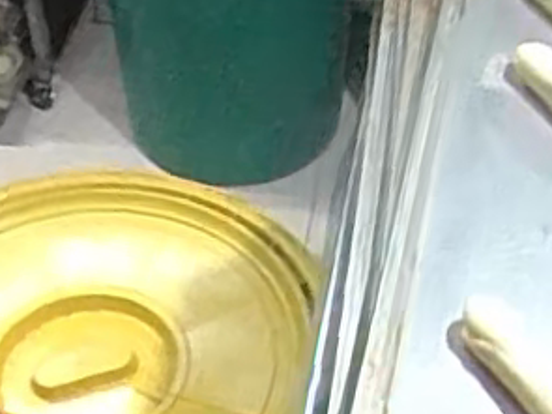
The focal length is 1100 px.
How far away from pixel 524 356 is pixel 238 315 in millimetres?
490

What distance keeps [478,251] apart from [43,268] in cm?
60.7

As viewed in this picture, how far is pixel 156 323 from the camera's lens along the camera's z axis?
97.2cm

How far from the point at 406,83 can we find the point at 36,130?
1418 millimetres

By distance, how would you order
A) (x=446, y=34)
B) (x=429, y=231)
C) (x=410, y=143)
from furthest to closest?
(x=446, y=34) > (x=410, y=143) > (x=429, y=231)

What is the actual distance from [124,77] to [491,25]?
1306 millimetres

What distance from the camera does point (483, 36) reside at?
0.642m

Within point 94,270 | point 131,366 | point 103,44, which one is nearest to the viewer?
point 131,366

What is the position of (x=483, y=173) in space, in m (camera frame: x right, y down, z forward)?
(0.105, -0.017, 0.558)

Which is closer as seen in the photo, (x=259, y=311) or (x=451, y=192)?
(x=451, y=192)

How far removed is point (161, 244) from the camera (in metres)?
1.024

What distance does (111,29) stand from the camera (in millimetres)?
1804

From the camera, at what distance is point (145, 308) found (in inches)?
38.47

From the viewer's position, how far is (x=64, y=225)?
105.8 cm

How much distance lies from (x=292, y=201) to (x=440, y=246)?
1.370 meters

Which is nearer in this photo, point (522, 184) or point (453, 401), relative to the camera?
point (453, 401)

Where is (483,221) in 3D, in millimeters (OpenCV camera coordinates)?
(100, 7, 528)

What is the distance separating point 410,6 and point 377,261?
0.697ft

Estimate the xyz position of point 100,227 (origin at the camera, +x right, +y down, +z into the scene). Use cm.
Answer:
(-16.8, 2.0, 105.0)

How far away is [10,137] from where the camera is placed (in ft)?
6.321

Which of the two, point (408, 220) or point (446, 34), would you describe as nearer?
point (408, 220)

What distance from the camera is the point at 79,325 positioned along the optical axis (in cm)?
98.3

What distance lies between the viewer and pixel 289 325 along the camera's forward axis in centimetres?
93.0
